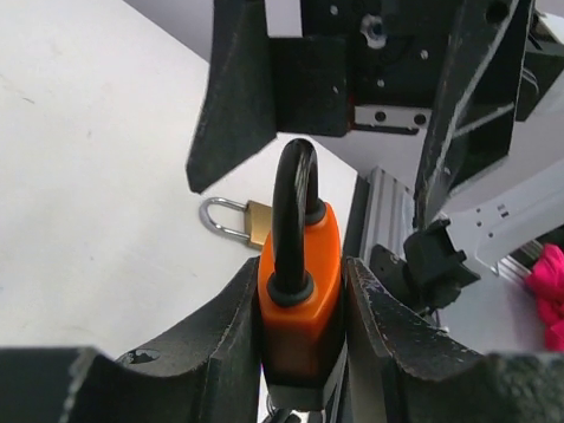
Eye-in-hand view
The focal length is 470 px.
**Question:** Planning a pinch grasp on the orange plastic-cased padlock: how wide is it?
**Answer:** 0.021 m

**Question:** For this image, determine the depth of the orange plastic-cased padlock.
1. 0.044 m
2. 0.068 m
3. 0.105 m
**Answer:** 3.

